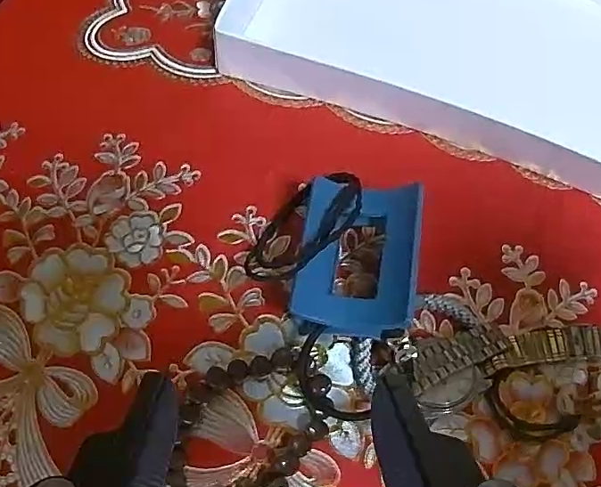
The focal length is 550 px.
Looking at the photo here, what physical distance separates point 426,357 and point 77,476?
162mm

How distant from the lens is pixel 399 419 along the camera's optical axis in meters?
0.10

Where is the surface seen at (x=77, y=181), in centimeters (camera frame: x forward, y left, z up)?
(25.4, 10.9, 3.1)

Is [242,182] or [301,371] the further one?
[242,182]

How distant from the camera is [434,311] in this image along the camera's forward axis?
0.24 metres

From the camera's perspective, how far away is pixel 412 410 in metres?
0.10

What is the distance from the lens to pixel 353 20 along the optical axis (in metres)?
0.32

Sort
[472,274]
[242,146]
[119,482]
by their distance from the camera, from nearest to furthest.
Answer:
[119,482] < [472,274] < [242,146]

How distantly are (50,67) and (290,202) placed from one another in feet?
0.55

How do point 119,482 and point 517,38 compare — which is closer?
point 119,482

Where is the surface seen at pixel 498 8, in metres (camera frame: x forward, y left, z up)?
(0.341, -0.140, 0.164)

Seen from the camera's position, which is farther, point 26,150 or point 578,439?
point 26,150

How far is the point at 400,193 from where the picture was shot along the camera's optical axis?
22.5 centimetres

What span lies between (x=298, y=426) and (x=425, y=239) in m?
0.10

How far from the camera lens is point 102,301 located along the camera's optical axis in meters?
0.23

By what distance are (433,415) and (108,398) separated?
5.30 inches

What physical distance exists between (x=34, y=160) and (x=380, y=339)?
193mm

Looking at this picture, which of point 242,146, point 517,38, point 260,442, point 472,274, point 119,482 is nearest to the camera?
point 119,482

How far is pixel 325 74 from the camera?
264 mm

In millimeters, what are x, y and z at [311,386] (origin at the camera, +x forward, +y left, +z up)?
(217, -5, -58)

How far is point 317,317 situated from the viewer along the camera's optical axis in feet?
0.68

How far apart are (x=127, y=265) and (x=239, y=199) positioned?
6.1 cm

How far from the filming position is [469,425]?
8.56 inches
